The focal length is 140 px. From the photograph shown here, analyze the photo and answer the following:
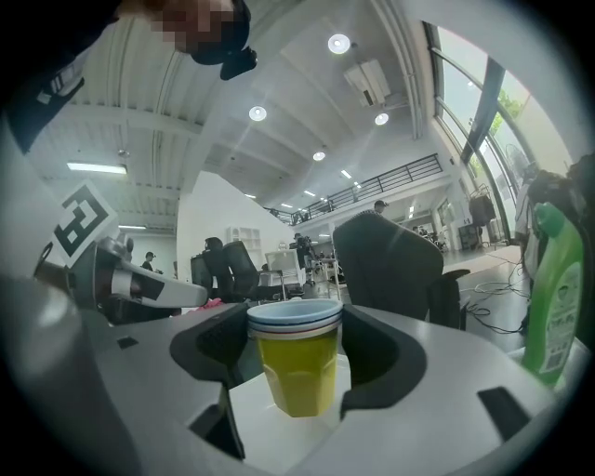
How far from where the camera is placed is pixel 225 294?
5.115 feet

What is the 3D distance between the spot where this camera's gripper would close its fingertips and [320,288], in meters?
3.215

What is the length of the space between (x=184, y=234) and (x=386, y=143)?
23.570ft

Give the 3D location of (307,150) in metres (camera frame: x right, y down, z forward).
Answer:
(0.470, -4.069, 6.023)

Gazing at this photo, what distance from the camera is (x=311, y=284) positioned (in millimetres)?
3610

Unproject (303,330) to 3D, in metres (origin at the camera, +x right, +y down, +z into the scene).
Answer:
(0.003, 0.050, 0.066)

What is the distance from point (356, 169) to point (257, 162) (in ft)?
15.161

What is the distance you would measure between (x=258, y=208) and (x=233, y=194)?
0.997 m

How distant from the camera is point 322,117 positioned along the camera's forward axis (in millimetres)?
4377

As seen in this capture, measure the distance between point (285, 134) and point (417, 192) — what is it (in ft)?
18.247

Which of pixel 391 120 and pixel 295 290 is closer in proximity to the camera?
pixel 295 290

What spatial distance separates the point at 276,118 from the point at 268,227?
409.3 cm

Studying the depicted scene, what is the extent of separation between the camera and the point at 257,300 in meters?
1.243

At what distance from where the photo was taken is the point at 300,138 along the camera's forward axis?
5317mm

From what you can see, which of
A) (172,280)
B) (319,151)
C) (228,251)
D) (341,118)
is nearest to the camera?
(172,280)

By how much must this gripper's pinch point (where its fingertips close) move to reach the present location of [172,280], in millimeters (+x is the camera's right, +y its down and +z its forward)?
(-128, -5, 12)

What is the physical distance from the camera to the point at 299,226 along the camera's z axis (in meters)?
7.465

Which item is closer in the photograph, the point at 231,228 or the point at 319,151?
the point at 231,228

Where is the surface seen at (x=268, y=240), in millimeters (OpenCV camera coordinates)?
(-980, 144, 4655)

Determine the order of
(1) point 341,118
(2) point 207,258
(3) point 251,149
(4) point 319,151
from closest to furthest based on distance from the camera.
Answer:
1. (2) point 207,258
2. (1) point 341,118
3. (3) point 251,149
4. (4) point 319,151

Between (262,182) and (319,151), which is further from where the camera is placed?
(262,182)

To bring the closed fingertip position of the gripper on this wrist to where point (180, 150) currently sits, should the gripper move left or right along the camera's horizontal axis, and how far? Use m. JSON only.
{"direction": "left", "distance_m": 1.815}

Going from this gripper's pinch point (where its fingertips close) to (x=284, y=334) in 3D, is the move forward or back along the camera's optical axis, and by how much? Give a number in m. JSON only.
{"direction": "back", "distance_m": 0.040}

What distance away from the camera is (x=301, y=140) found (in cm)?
547.8

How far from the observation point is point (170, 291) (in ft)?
0.374

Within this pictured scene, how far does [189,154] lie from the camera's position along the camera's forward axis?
1669 mm

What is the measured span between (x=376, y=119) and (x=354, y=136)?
166.3 centimetres
